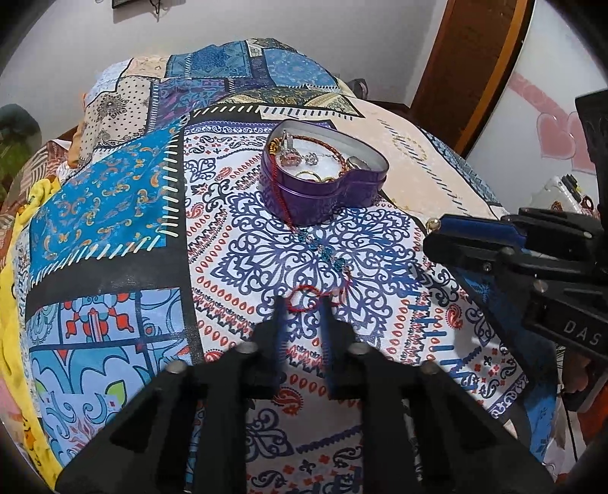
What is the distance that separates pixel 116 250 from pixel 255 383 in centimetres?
12.8

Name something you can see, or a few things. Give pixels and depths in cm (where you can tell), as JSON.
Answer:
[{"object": "red cord bracelet", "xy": [304, 300]}, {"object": "wooden door", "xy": [475, 68]}, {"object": "purple heart-shaped tin", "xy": [323, 190], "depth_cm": 13.6}]

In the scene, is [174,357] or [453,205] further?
[453,205]

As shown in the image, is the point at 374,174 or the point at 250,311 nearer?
the point at 250,311

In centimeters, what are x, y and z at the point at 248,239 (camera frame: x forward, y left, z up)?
(14.4, 3.5, 0.4)

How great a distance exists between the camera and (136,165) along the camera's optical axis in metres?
0.181

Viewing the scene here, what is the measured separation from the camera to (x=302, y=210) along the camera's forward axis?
14.4 cm

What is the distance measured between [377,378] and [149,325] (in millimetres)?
113

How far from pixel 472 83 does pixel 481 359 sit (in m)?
1.915

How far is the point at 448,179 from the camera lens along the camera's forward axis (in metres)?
0.246

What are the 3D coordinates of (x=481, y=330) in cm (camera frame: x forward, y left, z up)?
(10.7, -11.0, -5.4)

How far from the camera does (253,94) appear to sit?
25.3 centimetres

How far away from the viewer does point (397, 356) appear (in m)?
0.109

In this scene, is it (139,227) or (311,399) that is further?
(139,227)

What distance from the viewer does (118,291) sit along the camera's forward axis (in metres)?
0.103

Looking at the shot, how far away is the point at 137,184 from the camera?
165 mm

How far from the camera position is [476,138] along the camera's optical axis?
0.851m

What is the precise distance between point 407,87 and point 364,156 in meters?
2.215
